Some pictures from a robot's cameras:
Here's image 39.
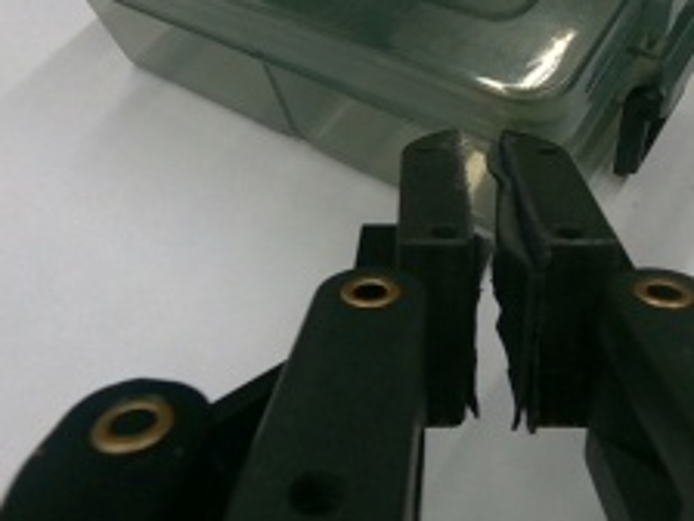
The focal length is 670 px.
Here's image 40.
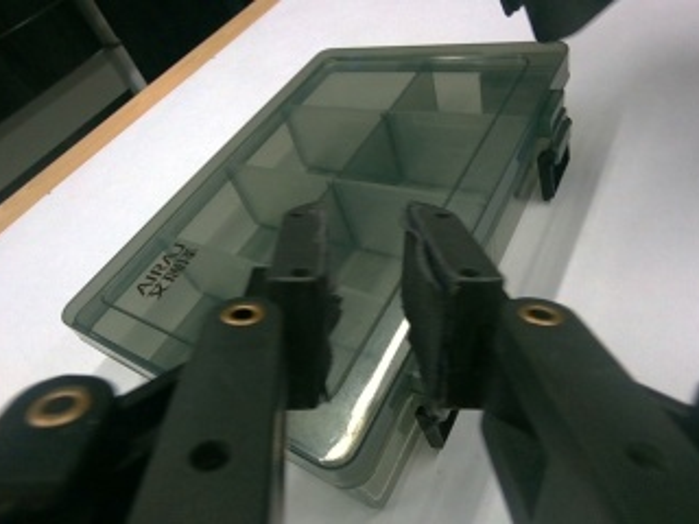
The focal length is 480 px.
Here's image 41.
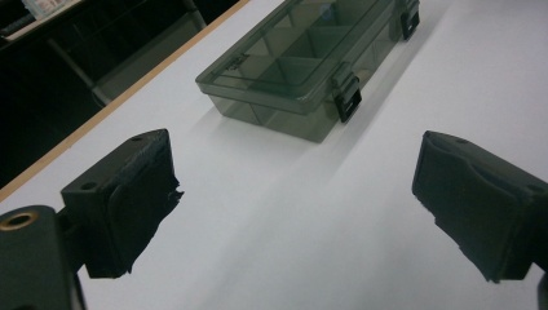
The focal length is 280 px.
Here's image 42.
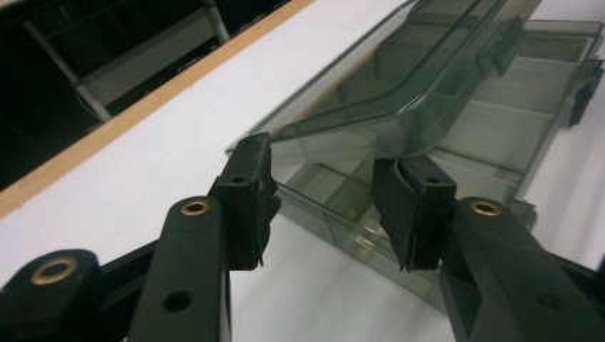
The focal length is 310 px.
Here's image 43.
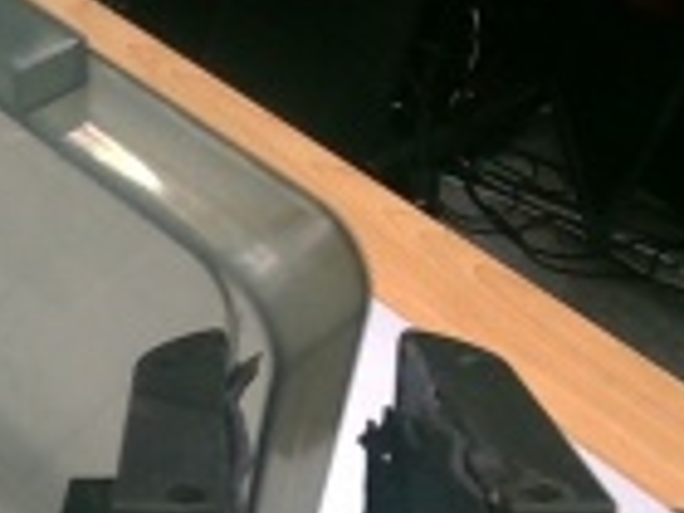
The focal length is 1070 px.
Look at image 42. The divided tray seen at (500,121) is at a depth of seven inches.
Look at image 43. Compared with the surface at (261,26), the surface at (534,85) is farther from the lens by eighteen inches.
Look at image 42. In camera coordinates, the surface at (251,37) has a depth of nineteen inches.
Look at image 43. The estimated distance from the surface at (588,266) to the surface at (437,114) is fourteen inches.
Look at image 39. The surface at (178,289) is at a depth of six inches.
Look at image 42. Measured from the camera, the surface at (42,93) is fifty-three inches away.
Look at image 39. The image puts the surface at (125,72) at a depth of seven inches.
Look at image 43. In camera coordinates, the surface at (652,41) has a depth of seventy-one inches.
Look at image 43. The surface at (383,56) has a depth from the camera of sixty-one inches.
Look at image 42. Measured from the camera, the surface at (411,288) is six inches away.
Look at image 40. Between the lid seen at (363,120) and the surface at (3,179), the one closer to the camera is the lid seen at (363,120).
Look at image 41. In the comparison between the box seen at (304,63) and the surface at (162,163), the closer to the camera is the surface at (162,163).
